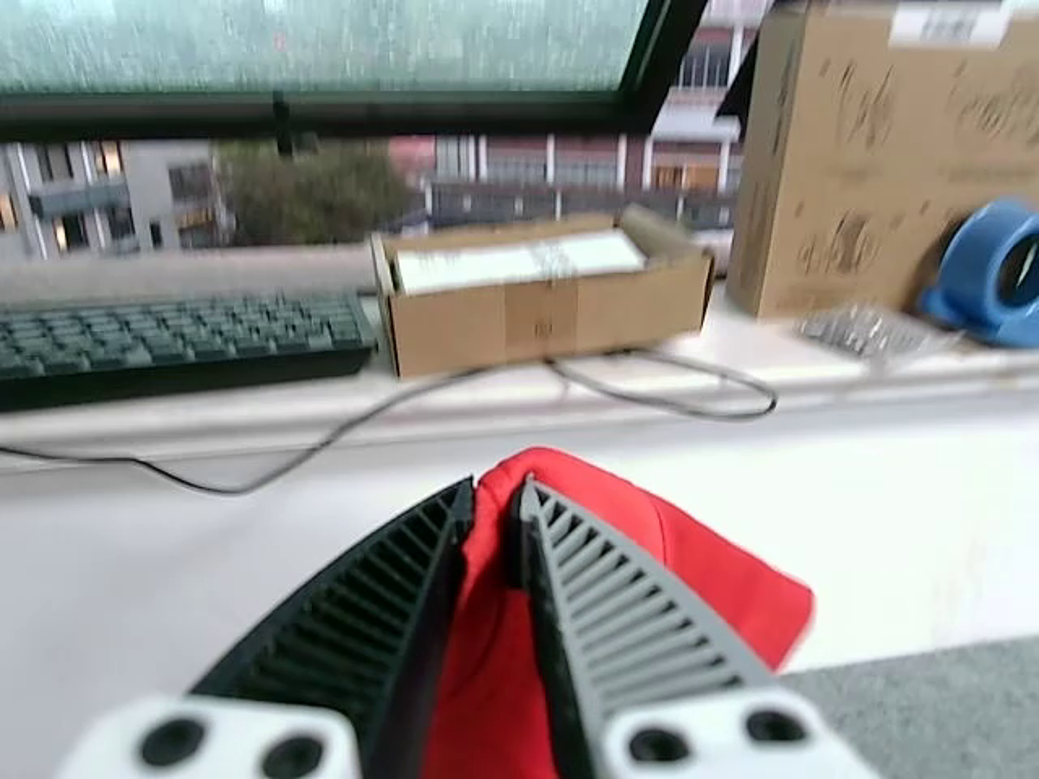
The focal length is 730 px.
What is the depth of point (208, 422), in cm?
37.1
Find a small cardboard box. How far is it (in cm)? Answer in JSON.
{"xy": [546, 301], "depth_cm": 40.7}
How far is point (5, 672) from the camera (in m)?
0.436
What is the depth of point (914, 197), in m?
0.482
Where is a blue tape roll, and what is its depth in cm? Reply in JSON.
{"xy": [994, 270], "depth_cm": 45.5}
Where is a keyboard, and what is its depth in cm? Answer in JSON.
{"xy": [181, 335], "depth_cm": 40.1}
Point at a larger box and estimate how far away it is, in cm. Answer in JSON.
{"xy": [885, 146], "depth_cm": 46.5}
